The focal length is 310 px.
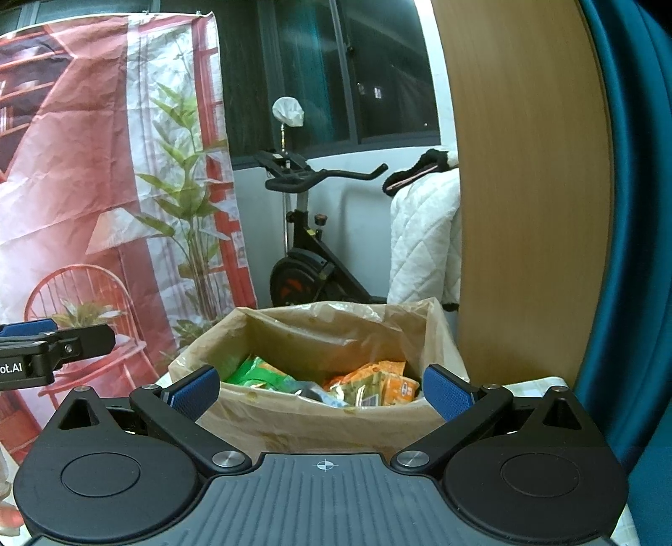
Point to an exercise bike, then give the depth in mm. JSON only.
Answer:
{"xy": [307, 252], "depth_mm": 1366}

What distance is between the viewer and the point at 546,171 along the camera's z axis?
42.3cm

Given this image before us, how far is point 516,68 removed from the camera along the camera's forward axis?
374mm

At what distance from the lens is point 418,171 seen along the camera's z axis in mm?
919

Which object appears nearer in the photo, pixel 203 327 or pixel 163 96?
pixel 163 96

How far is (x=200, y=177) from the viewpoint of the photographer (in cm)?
103.8

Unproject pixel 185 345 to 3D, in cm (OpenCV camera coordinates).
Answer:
(-52.6, 19.7, 111.1)

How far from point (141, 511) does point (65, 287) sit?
1.06 meters

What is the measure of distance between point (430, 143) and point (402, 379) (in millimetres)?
1111

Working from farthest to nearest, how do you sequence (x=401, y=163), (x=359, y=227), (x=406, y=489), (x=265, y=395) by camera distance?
(x=359, y=227) > (x=401, y=163) > (x=265, y=395) > (x=406, y=489)

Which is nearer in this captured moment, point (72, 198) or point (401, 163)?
point (72, 198)

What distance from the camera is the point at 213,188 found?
3.564 feet

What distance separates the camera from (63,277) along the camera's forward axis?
0.74 metres

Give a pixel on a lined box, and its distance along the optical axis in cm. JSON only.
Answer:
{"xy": [294, 412], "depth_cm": 25.9}

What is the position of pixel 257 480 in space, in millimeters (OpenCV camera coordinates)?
(-12, 35, 51)

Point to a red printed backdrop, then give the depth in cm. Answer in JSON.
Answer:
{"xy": [84, 168], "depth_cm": 72.1}

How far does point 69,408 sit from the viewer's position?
0.06 metres

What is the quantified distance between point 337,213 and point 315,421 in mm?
1408

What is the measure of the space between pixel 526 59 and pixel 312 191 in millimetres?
1326

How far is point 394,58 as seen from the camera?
116.3 cm
